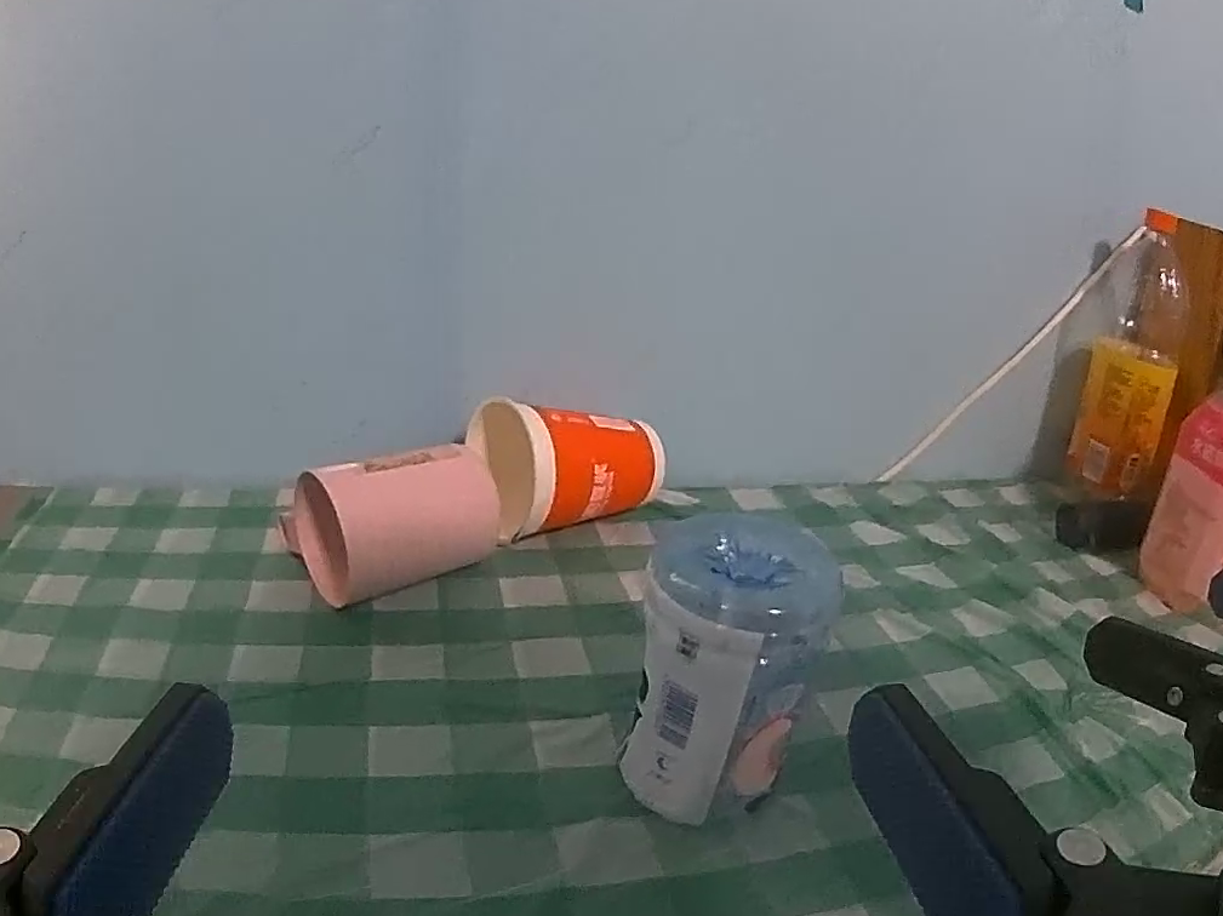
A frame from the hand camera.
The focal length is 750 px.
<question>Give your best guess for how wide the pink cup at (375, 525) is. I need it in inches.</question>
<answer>About 3 in.</answer>
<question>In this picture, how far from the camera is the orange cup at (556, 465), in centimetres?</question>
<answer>About 43 cm.</answer>
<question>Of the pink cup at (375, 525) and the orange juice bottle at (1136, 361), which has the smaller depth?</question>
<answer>The pink cup.</answer>
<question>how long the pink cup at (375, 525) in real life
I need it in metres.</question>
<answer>About 0.12 m.</answer>
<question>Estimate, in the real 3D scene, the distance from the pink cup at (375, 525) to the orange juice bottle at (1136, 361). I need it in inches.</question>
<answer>About 24 in.</answer>
